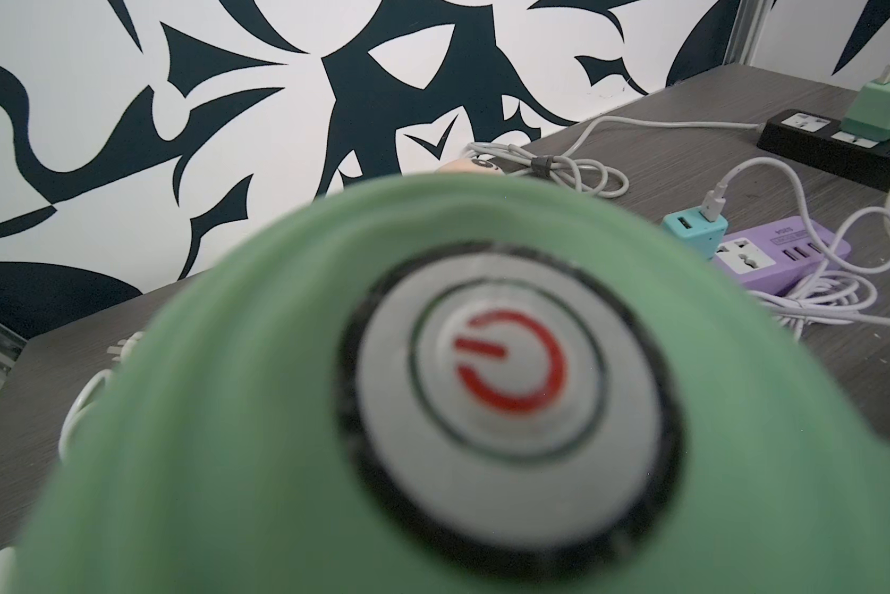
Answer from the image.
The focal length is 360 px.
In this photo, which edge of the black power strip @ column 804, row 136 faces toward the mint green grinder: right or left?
left

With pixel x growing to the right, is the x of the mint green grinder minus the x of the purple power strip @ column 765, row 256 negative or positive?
negative

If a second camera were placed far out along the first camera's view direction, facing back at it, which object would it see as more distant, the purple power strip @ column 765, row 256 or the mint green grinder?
the mint green grinder

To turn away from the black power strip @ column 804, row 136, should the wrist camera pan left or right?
left

